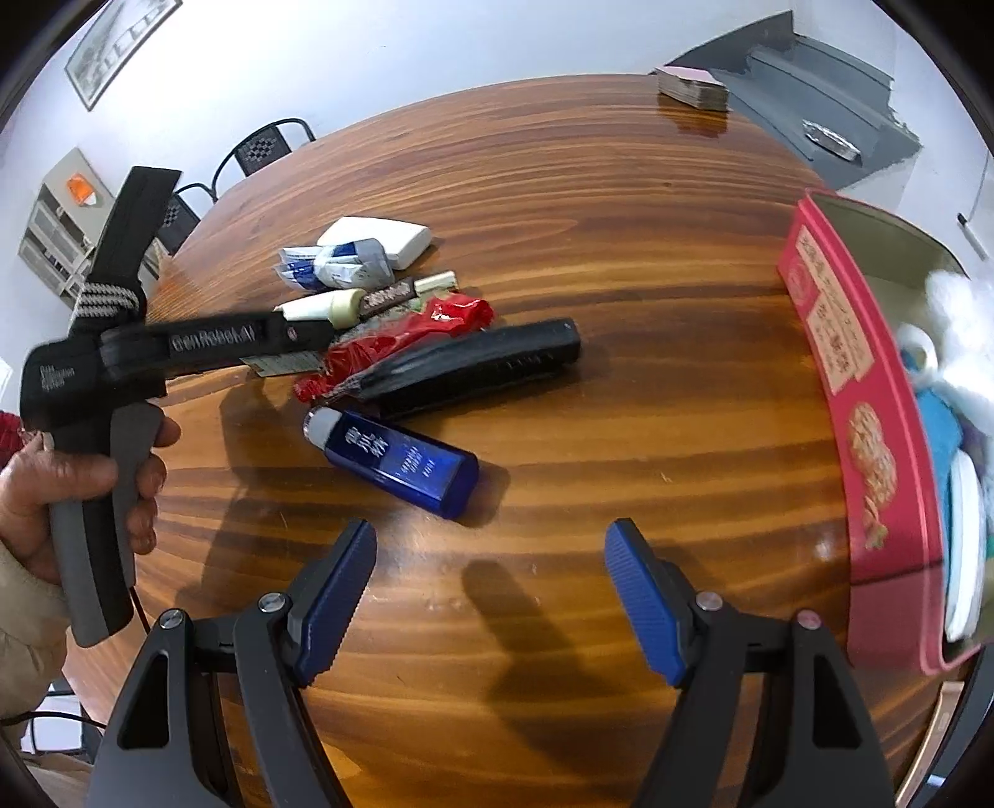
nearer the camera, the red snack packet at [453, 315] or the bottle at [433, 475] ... bottle
